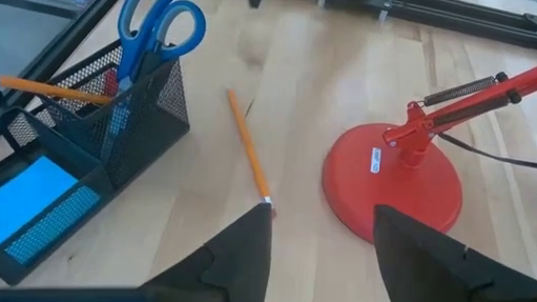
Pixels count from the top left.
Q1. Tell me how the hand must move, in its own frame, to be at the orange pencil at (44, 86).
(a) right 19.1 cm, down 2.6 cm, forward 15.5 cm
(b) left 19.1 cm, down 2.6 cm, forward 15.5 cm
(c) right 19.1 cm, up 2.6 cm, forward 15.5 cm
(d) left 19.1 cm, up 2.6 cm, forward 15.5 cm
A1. (d)

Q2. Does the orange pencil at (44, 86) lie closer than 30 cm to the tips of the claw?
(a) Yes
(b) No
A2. (a)

